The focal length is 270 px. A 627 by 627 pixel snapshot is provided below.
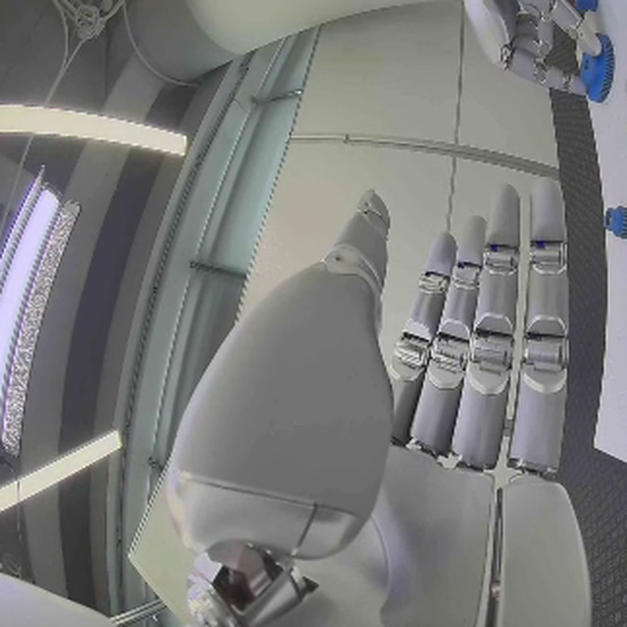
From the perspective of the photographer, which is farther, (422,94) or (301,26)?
(301,26)

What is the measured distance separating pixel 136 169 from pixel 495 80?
216.0 cm

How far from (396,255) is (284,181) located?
63.0 centimetres

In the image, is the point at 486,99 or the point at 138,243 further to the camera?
the point at 138,243

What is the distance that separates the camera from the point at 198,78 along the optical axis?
1612 millimetres

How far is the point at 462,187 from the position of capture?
0.846m

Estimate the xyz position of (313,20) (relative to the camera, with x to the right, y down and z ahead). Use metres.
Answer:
(-0.058, -1.380, 1.175)

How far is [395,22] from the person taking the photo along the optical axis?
41.28 inches

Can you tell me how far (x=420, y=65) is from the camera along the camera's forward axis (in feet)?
3.157

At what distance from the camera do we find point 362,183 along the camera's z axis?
3.374 feet

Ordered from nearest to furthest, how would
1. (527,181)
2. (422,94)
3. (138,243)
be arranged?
(527,181) → (422,94) → (138,243)

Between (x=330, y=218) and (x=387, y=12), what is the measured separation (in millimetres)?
1119

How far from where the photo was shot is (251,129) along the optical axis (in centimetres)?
174.4

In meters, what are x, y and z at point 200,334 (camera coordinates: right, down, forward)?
(-0.754, 0.118, 1.688)

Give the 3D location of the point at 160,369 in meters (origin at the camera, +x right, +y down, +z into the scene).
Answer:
(-1.035, 0.306, 1.616)

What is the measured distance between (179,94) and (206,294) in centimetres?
125.6

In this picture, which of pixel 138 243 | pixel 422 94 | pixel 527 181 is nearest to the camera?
pixel 527 181

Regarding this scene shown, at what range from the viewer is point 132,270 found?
1476mm

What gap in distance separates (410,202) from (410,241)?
0.435 feet

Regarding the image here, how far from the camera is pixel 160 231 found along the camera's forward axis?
4.716 ft

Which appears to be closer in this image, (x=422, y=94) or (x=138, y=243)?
(x=422, y=94)

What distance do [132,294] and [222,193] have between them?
0.812m

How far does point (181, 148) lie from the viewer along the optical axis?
1279mm
